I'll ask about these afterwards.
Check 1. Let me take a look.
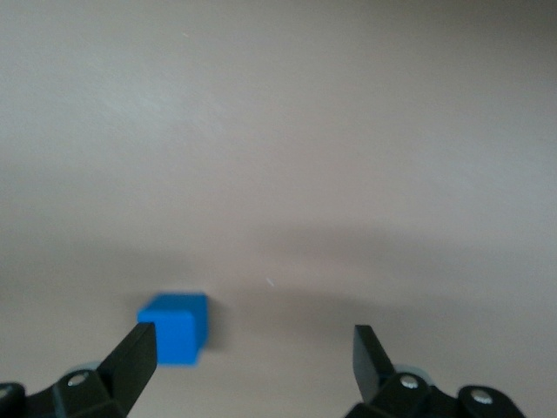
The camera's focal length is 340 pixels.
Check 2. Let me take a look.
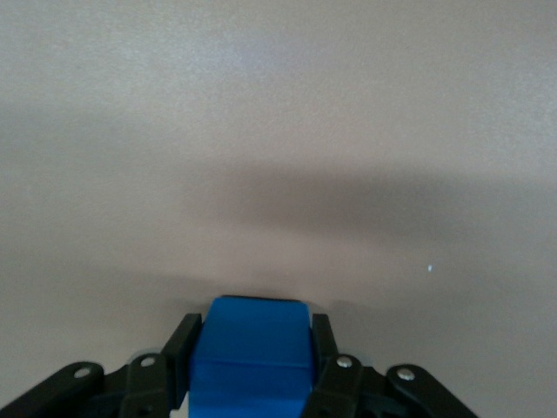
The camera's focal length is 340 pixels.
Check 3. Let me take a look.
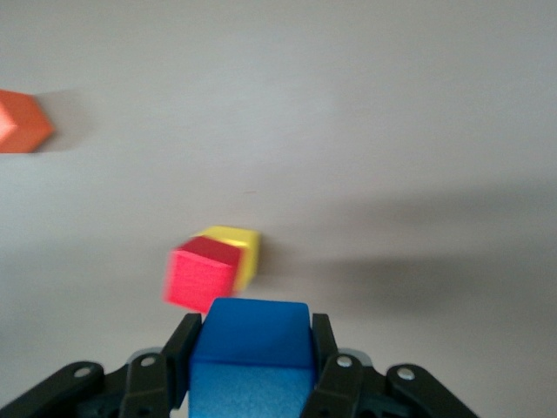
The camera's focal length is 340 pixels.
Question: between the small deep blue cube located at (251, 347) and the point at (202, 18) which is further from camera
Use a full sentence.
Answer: Between the small deep blue cube located at (251, 347) and the point at (202, 18), the greater distance from the camera belongs to the point at (202, 18).

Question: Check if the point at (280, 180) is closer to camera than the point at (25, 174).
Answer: Yes

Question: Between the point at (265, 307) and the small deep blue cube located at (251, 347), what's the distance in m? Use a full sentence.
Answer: As the crow flies, the point at (265, 307) to the small deep blue cube located at (251, 347) is 0.030 metres.

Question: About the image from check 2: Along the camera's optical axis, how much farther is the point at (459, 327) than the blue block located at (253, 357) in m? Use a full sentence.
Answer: Measured from the camera, the point at (459, 327) sits behind the blue block located at (253, 357) by 0.052 metres.

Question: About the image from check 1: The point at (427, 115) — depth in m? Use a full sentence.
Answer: The camera's distance to the point at (427, 115) comes out to 0.316 metres.

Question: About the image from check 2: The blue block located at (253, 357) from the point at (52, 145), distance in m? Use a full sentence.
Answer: The blue block located at (253, 357) and the point at (52, 145) sit about 0.137 metres from each other.

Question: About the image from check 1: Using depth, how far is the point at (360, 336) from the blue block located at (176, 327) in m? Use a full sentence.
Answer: The distance of the point at (360, 336) from the blue block located at (176, 327) is about 0.201 metres.

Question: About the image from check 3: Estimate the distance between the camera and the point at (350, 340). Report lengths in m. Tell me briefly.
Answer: The depth of the point at (350, 340) is 0.361 metres.

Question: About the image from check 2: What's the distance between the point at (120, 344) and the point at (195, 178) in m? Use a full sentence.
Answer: The actual distance between the point at (120, 344) and the point at (195, 178) is close to 0.105 metres.

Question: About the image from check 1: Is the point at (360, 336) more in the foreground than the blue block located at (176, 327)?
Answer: Yes

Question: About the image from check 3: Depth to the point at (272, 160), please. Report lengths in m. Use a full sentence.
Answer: The camera is separated from the point at (272, 160) by 0.344 metres.

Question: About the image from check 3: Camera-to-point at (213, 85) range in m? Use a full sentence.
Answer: As far as I can tell, the point at (213, 85) is 0.342 metres from the camera.

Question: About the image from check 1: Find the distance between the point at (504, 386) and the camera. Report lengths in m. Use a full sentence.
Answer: Measured from the camera, the point at (504, 386) is 0.345 metres away.

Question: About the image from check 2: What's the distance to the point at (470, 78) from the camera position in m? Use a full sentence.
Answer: The camera's distance to the point at (470, 78) comes out to 0.149 metres.

